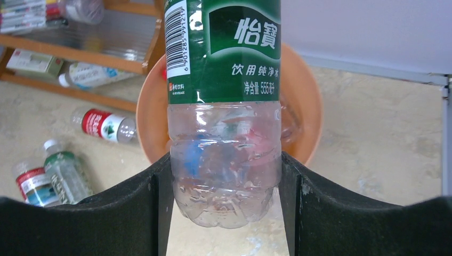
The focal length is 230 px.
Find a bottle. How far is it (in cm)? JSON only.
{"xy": [223, 65], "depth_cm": 10.3}
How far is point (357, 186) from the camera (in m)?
0.479
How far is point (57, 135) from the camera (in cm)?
56.6
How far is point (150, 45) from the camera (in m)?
0.405
